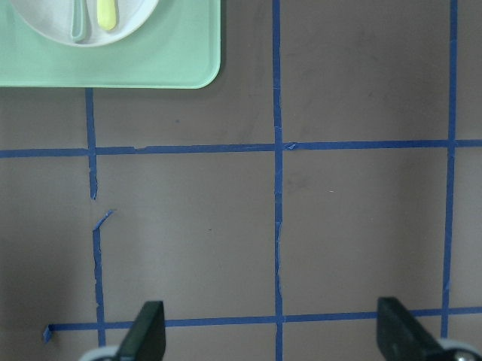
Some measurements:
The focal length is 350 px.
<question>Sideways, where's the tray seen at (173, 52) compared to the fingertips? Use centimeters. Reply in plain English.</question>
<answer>The lateral offset of the tray seen at (173, 52) from the gripper fingertips is 10.4 centimeters left.</answer>
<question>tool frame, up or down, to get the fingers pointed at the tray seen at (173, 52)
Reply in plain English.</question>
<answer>To aim directly at the tray seen at (173, 52), the end effector must shift, in its own frame, up.</answer>
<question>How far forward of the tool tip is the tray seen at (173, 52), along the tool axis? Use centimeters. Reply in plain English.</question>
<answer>In the pointing direction, the distance still to close between the jaws and the tray seen at (173, 52) is 31.1 centimeters.</answer>
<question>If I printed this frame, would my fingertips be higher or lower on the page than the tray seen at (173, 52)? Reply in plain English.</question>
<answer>The fingertips are lower in the frame.</answer>
